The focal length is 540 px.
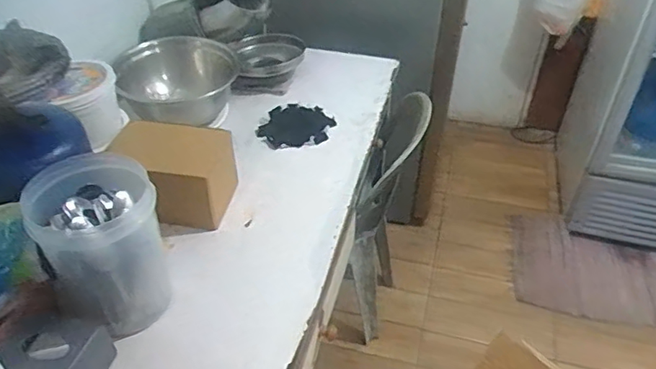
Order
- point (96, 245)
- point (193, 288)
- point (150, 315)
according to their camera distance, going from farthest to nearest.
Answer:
point (193, 288)
point (150, 315)
point (96, 245)

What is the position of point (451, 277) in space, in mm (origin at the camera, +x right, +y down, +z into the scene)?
(427, 320, 1882)

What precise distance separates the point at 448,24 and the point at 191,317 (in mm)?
1113

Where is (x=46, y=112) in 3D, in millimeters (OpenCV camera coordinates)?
(-422, -109, 817)

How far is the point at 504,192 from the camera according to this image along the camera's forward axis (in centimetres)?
230.1

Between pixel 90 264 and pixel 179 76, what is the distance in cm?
61.3

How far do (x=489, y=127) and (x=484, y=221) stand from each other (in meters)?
0.51

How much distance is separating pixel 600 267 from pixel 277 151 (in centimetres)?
132.7

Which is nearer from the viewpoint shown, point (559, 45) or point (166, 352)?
point (166, 352)

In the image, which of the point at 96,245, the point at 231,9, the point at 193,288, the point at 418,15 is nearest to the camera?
the point at 96,245

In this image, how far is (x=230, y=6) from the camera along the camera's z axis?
47.86 inches

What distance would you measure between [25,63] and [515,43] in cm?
191.4

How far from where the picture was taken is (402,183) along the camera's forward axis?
76.61 inches

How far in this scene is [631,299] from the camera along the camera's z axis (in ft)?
6.00

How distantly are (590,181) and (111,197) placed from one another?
64.70 inches

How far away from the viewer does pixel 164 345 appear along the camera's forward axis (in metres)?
0.84

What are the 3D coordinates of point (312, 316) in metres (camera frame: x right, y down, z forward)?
(-0.024, 0.206, 0.848)

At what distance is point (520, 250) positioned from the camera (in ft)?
6.36

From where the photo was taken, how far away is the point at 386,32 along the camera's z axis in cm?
161.3

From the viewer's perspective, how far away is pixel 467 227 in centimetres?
223.6

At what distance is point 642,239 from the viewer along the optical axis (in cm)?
194.5

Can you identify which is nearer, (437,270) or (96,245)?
(96,245)

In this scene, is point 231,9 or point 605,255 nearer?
point 231,9
